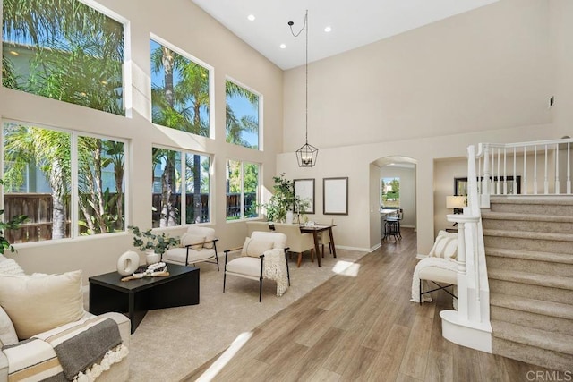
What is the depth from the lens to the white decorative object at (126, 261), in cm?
316.4
